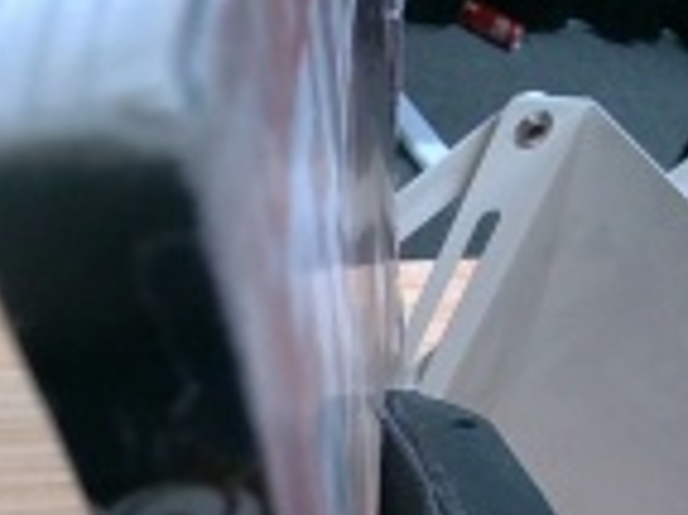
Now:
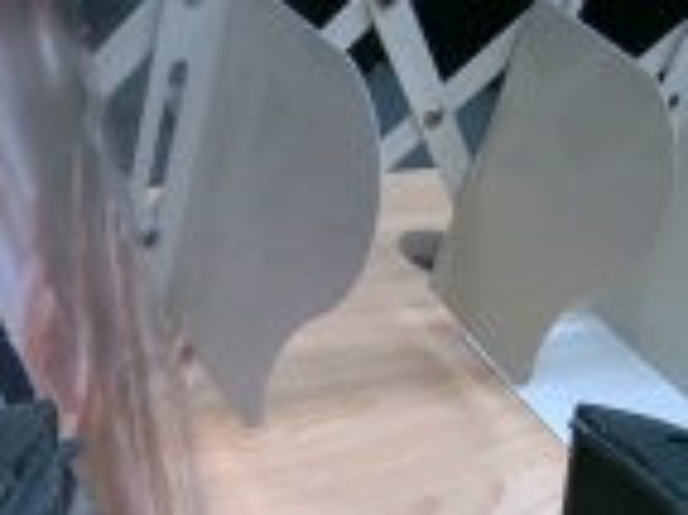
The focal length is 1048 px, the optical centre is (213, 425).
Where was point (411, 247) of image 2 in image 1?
hidden
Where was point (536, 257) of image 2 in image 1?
out of view
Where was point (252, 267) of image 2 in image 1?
[552, 483]
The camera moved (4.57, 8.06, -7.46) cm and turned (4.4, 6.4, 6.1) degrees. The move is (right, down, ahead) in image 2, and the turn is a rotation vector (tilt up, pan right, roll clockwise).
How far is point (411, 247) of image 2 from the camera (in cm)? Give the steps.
In image 1: hidden, so can't triangulate
Depth: about 53.5 cm
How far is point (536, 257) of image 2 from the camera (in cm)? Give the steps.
In image 1: out of view, so can't triangulate
Depth: about 40.5 cm
